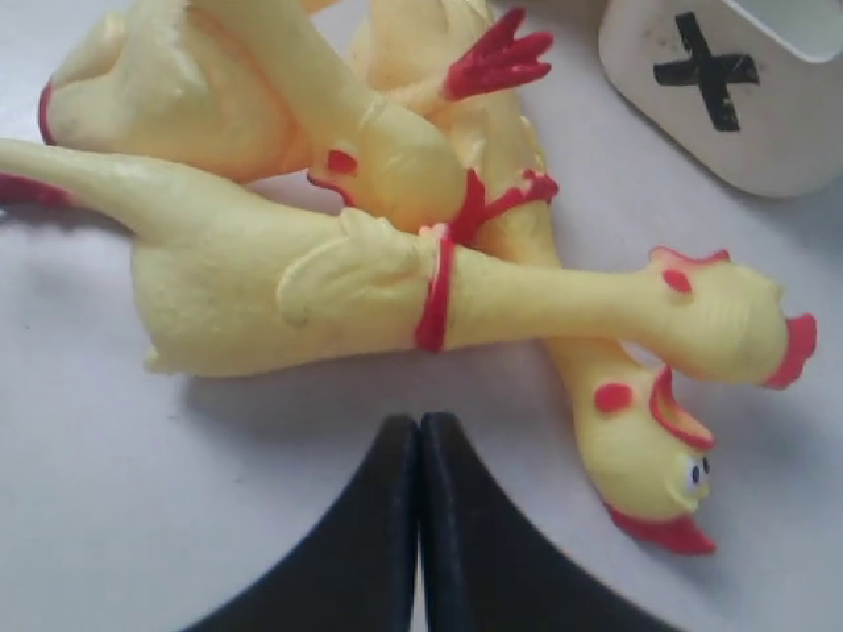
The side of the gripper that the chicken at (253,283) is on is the left.
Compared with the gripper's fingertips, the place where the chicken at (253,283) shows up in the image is higher.
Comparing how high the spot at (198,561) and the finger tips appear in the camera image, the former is lower.
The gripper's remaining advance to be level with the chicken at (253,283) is 11.6 centimeters.
